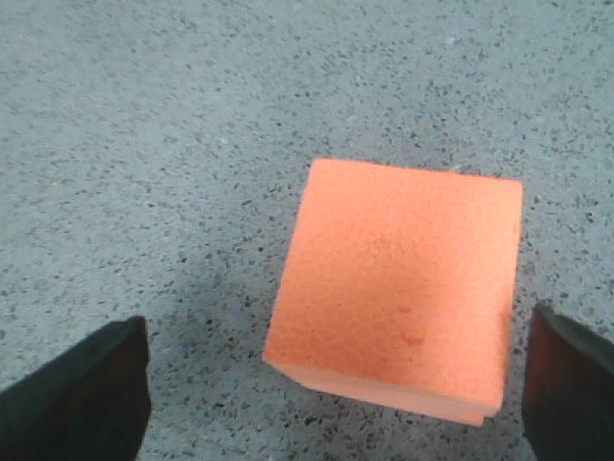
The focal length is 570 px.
<question>Estimate how far from the lens the spot at pixel <314, 316> is. Reply in plain English.</question>
<answer>Approximately 149 millimeters.</answer>
<question>What's the z-distance of the spot at pixel <474, 40> from the camera? Reply in plain English.</question>
<answer>Close to 242 millimeters.</answer>
<question>In this picture, how far from the camera is the spot at pixel <138, 418>? Reply in plain English.</question>
<answer>The depth is 99 millimeters.</answer>
<question>Camera-wise, the spot at pixel <21, 231> or the spot at pixel <604, 401>, which is closer? Reply in plain English.</question>
<answer>The spot at pixel <604, 401>, it seems.</answer>
<question>For this image, determine the depth of the spot at pixel <274, 454>. Reply in plain English.</question>
<answer>199 millimeters, roughly.</answer>
<question>What's the camera's distance to the spot at pixel <612, 322>? Reply in plain English.</question>
<answer>Approximately 190 millimeters.</answer>
<question>Measure the straight-line distance from the spot at pixel <138, 418> to the spot at pixel <21, 231>. Reply in plain English.</question>
<answer>Just about 185 millimeters.</answer>
<question>If you measured straight from the spot at pixel <612, 322> to the spot at pixel <314, 316> with a ruler, what would you get? Reply in plain English.</question>
<answer>Looks like 109 millimeters.</answer>
